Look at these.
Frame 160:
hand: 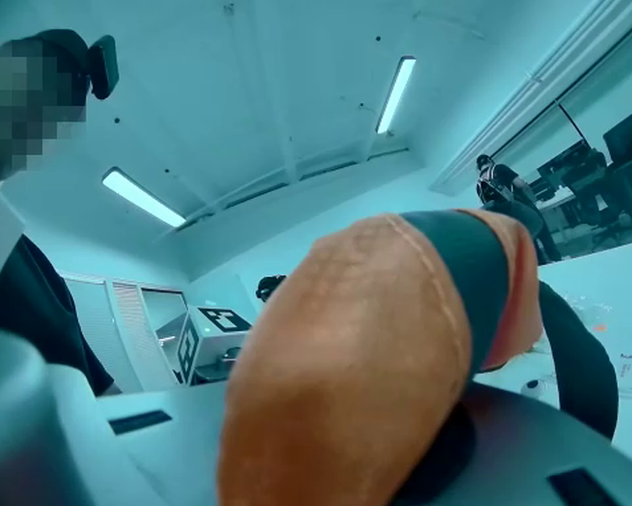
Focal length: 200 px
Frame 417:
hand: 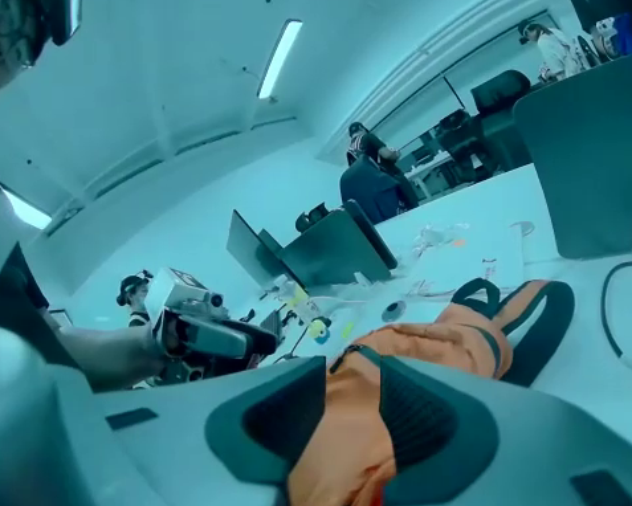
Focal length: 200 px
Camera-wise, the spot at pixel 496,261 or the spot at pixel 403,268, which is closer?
spot at pixel 496,261
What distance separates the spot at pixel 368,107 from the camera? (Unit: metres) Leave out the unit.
2.42
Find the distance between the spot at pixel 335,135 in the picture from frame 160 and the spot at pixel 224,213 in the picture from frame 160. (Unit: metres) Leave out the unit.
2.22
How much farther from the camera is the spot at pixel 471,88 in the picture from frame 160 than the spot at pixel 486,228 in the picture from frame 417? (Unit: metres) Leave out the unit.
1.37
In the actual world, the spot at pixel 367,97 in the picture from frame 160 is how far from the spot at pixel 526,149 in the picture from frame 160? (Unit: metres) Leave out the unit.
2.34
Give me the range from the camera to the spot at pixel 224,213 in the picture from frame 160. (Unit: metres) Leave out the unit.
3.37
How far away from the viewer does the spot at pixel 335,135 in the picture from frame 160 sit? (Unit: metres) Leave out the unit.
2.85
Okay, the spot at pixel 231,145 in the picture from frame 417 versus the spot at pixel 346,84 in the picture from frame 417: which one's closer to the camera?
spot at pixel 346,84 in the picture from frame 417
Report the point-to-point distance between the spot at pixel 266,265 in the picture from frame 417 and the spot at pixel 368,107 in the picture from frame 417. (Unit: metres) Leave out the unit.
2.83
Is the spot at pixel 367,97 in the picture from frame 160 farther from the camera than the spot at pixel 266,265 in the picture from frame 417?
Yes
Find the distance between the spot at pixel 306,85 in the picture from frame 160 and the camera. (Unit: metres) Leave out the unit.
1.96
